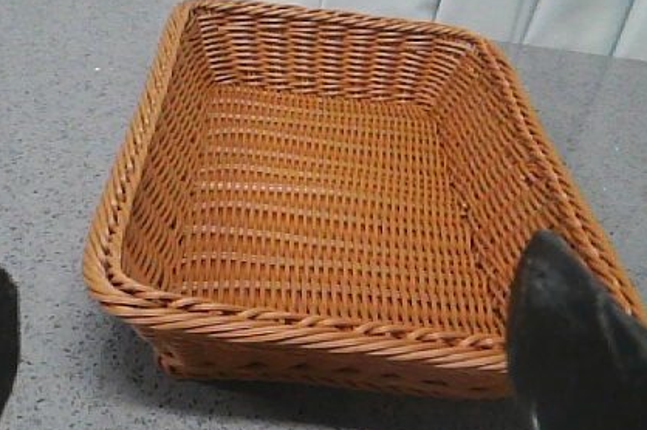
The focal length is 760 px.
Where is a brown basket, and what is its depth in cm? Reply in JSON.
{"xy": [344, 197], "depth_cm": 47.3}
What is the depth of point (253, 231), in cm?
43.0
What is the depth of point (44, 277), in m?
0.392
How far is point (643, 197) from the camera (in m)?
0.547
